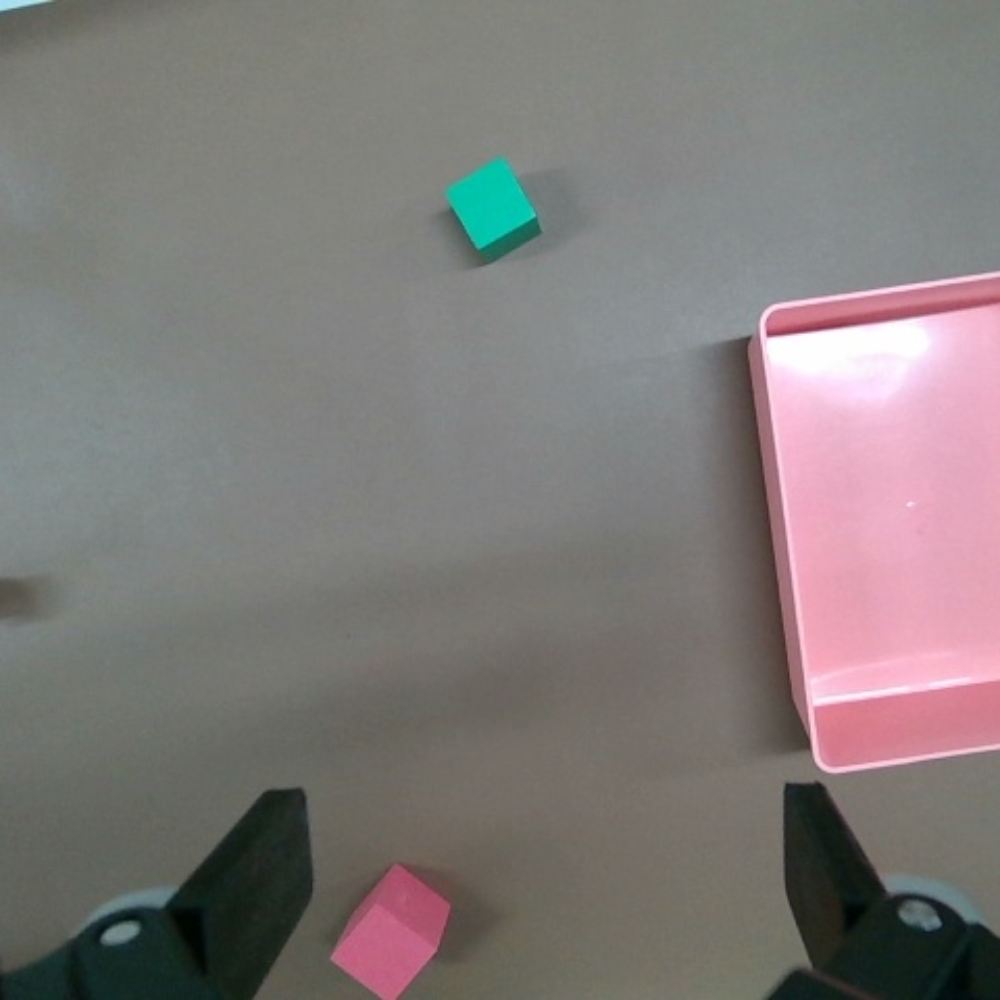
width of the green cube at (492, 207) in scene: 47 millimetres
